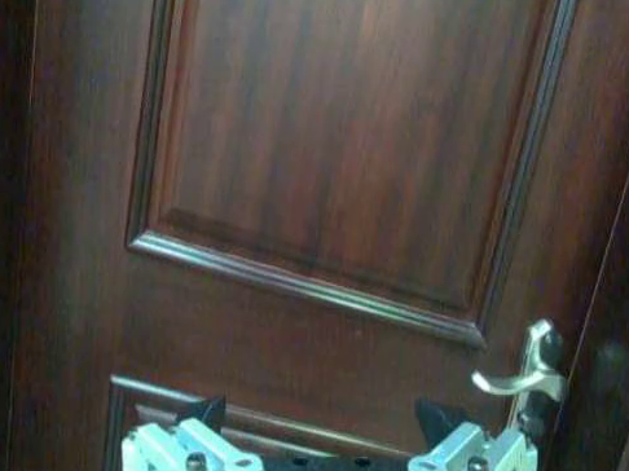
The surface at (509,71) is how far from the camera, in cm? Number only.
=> 52.5
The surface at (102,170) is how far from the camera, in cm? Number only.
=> 50.5
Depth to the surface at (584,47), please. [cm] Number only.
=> 52.4
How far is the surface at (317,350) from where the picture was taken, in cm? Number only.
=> 54.5
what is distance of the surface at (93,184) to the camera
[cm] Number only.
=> 50.6
